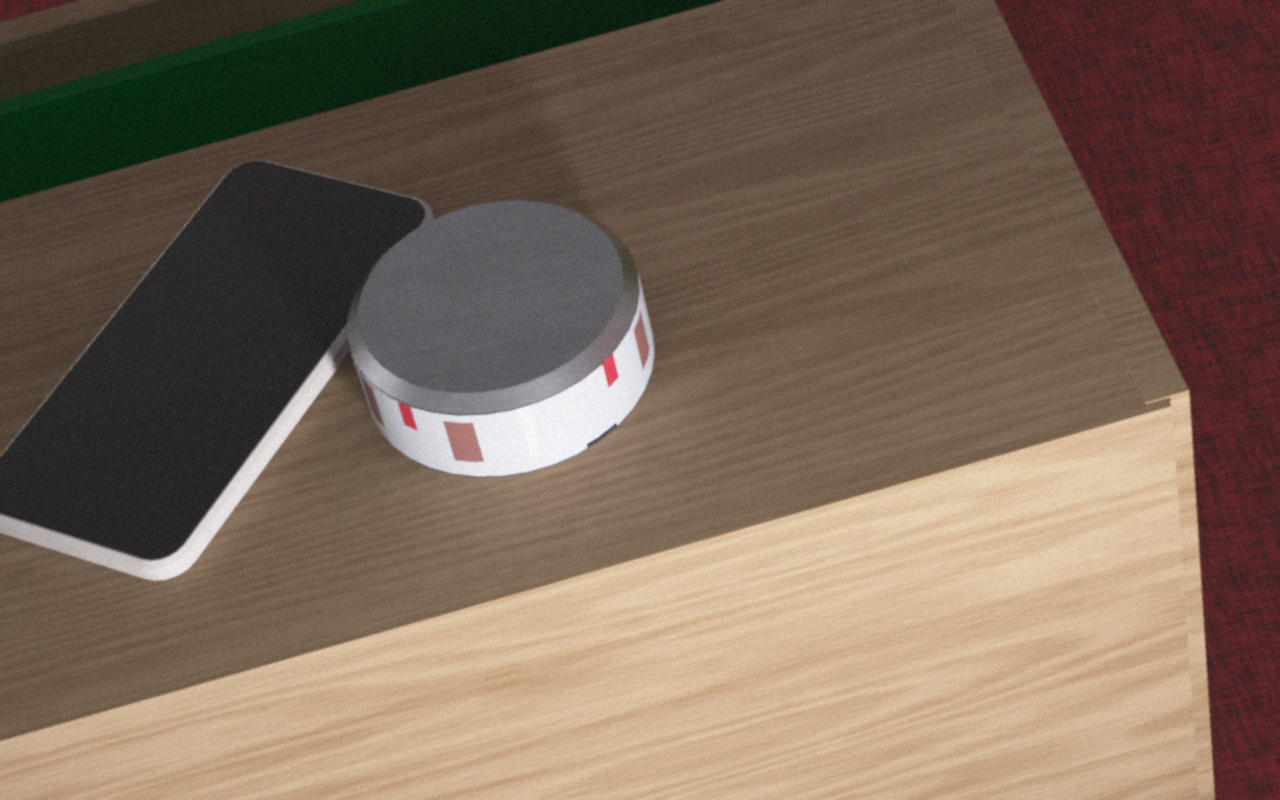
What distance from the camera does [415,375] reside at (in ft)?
3.001

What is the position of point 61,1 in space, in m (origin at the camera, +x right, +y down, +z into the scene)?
(-0.635, -0.438, 3.594)

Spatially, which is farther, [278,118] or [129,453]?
[278,118]

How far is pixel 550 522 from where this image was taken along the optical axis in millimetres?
916

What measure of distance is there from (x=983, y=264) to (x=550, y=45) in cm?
27.0

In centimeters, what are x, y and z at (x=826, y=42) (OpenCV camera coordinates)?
(5.9, -11.3, 103.7)

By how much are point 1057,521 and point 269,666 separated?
226 mm

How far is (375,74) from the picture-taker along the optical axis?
116.7cm

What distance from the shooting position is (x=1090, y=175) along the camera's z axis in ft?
10.302

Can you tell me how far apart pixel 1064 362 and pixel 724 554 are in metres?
0.112

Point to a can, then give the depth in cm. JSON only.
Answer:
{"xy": [502, 338], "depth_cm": 91.9}

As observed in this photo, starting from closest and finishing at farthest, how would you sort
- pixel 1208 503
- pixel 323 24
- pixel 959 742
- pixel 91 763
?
1. pixel 91 763
2. pixel 959 742
3. pixel 323 24
4. pixel 1208 503

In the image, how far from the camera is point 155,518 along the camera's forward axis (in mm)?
931

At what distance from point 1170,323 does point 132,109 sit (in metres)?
1.953

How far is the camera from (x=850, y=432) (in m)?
0.921

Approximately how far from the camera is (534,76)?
1049mm

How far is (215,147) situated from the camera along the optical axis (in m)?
1.051

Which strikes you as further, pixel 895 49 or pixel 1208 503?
pixel 1208 503
